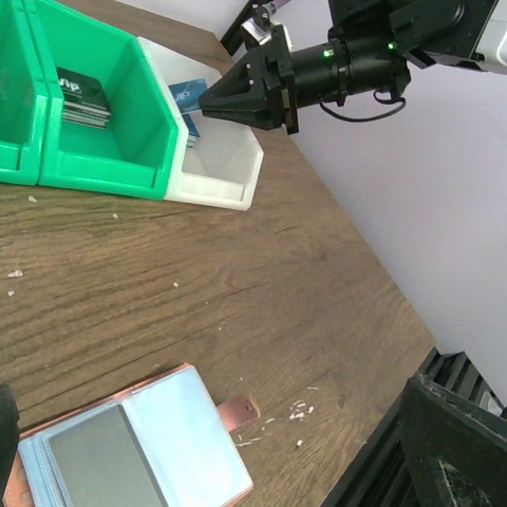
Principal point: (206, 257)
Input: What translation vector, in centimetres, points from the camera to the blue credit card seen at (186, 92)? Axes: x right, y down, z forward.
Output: (-2.2, -18.7, 46.8)
